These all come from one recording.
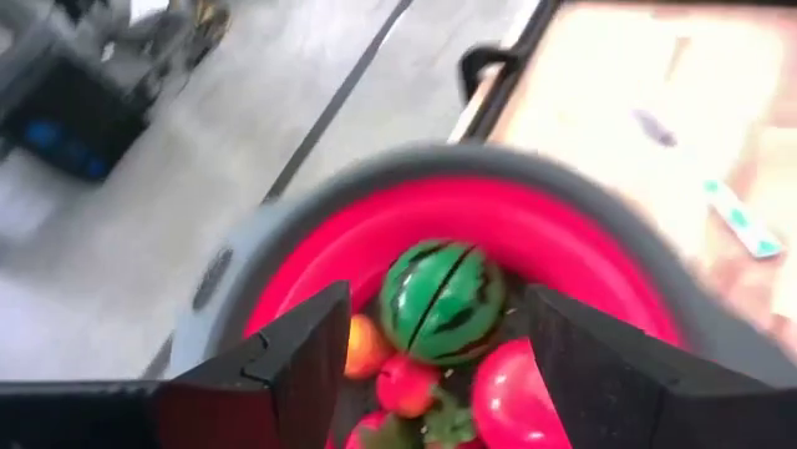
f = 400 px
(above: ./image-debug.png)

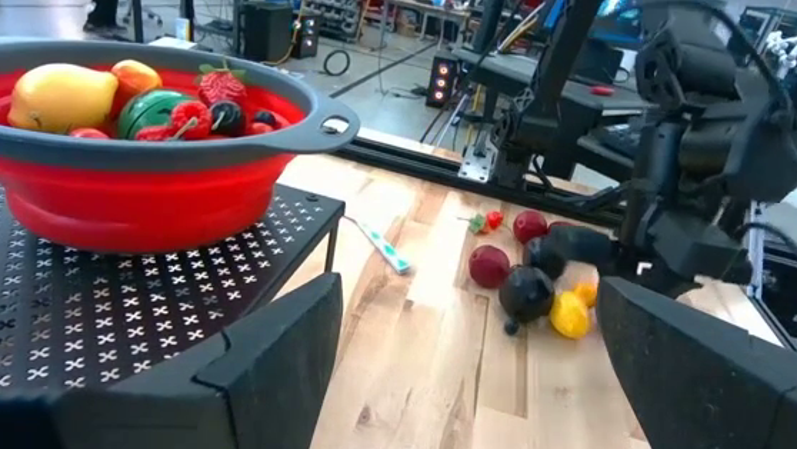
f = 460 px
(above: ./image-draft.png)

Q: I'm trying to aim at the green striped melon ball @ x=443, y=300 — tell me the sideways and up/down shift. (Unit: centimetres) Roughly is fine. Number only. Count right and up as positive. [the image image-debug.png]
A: [1, -3]
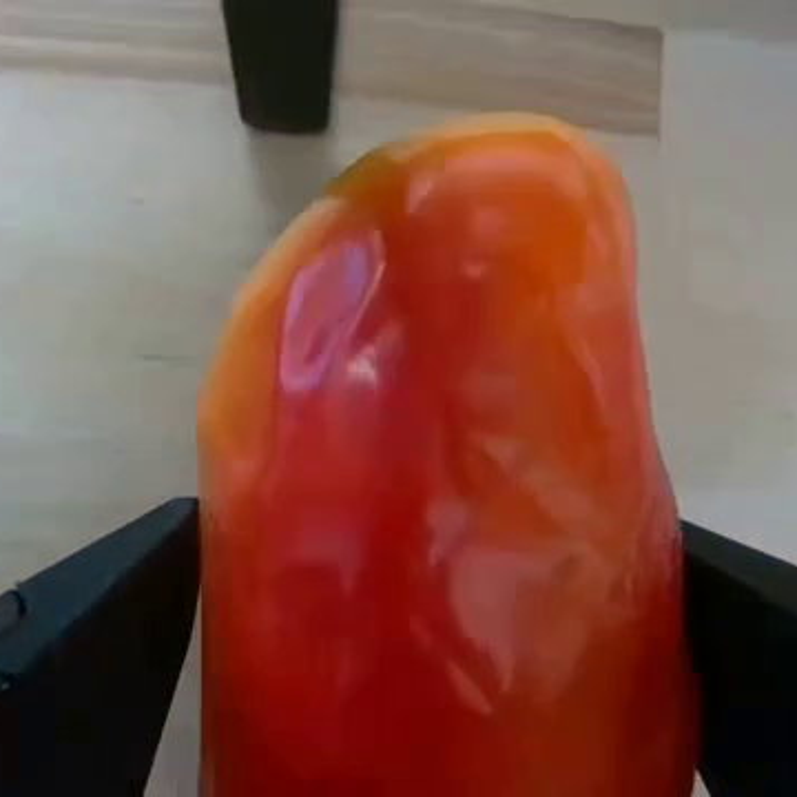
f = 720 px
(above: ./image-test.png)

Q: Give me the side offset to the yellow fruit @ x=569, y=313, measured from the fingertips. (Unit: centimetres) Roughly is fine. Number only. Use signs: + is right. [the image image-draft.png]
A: 13
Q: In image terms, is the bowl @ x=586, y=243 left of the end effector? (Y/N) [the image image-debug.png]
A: N
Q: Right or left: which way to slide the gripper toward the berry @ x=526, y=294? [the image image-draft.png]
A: right
